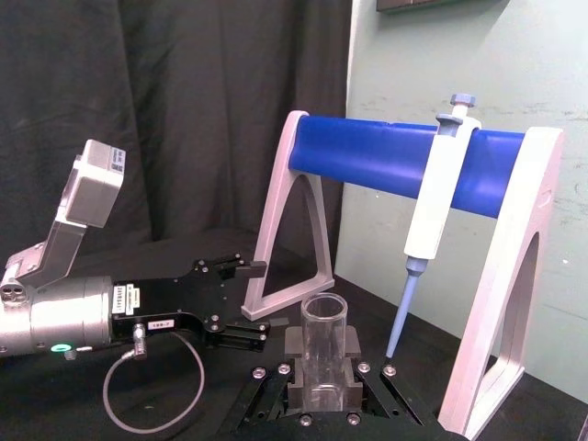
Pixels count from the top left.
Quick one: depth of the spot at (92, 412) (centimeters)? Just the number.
35.0

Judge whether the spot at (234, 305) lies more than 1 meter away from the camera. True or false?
false

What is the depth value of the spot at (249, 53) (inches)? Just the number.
29.7

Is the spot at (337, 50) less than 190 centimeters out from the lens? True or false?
true

